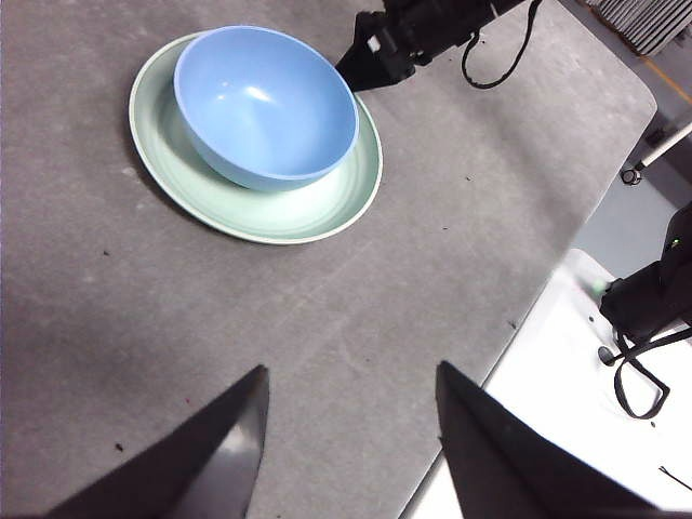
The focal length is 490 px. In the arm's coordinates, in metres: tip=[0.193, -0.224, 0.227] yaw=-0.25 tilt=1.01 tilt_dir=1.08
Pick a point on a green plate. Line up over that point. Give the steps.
Green plate: at (270, 217)
Spot straight below the gripper: (229, 507)
Offset right in the image ≈ 0.000 m
Offset up in the image ≈ 0.201 m
Image right, in the arm's axes = (cos(yaw), sin(yaw)) = (cos(-0.25), sin(-0.25)) = (0.969, -0.247)
Image up, in the arm's axes = (-sin(yaw), cos(yaw)) = (0.247, 0.969)
Move = offset right * image right + offset up * image up = 0.000 * (0.969, -0.247) + 0.201 * (0.247, 0.969) = (0.050, 0.195) m
Goal = tip + move = (0.193, -0.224) + (0.050, 0.195) = (0.243, -0.029) m
Distance to move = sqrt(0.050^2 + 0.195^2) = 0.201 m
Already lined up (within 0.02 m)? 0.201 >= 0.02, so no
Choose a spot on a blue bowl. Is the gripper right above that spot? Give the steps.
Blue bowl: at (266, 102)
Spot straight below the gripper: (229, 507)
Offset right in the image ≈ -0.017 m, ignoring height (the point only appears right of the landing spot because of the viewpoint)
Offset up in the image ≈ 0.323 m
Image right, in the arm's axes = (cos(yaw), sin(yaw)) = (cos(-0.25), sin(-0.25)) = (0.969, -0.247)
Image up, in the arm's axes = (-sin(yaw), cos(yaw)) = (0.247, 0.969)
Move = offset right * image right + offset up * image up = -0.017 * (0.969, -0.247) + 0.323 * (0.247, 0.969) = (0.063, 0.317) m
Goal = tip + move = (0.193, -0.224) + (0.063, 0.317) = (0.256, 0.093) m
Distance to move = sqrt(0.063^2 + 0.317^2) = 0.323 m
Lined up (within 0.02 m)? 0.323 >= 0.02, so no
